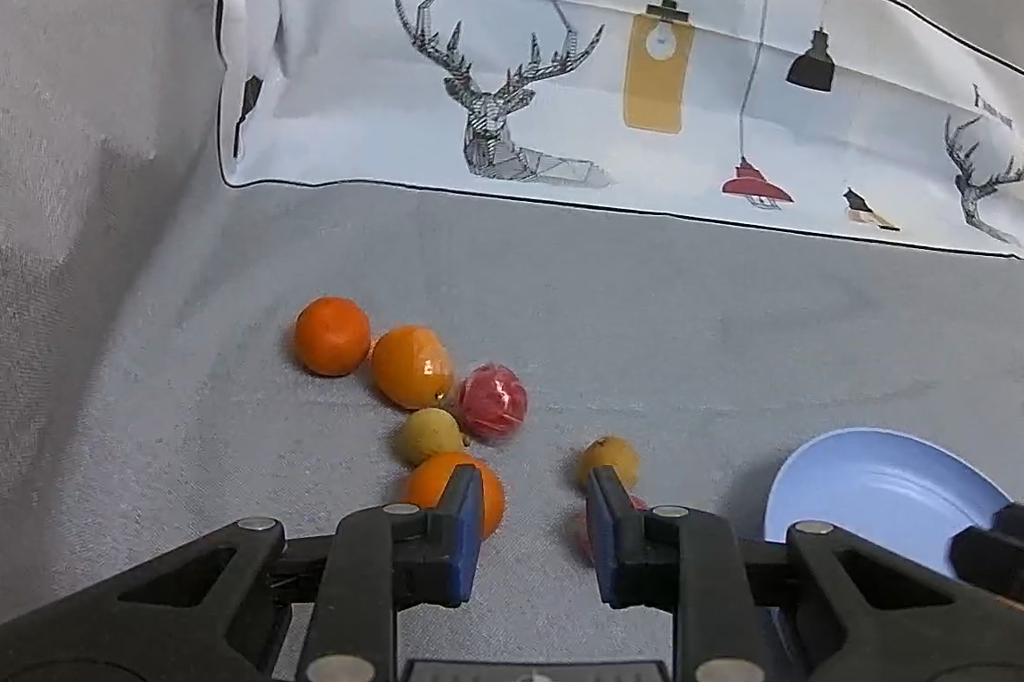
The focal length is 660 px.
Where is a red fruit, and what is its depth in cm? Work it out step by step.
Location: (492, 403)
Edge pixels: (466, 377), (517, 428)
Apparent span = sqrt((517 - 466)^2 + (428 - 377)^2) = 72 px
Real span ≈ 3.2 cm
Depth = focal length * real span / apparent span = 660 * 3.2 / 72 = 29.3 cm
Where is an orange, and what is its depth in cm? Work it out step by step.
Location: (328, 339)
Edge pixels: (331, 297), (331, 376)
Apparent span = 376 - 297 = 79 px
Real span ≈ 3.7 cm
Depth = focal length * real span / apparent span = 660 * 3.7 / 79 = 30.9 cm
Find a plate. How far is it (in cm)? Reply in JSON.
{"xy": [887, 487], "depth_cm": 31.7}
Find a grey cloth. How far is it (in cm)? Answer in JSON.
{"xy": [76, 387], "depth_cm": 20.3}
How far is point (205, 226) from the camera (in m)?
0.365
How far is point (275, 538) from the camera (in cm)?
9.0
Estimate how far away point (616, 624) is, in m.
0.235
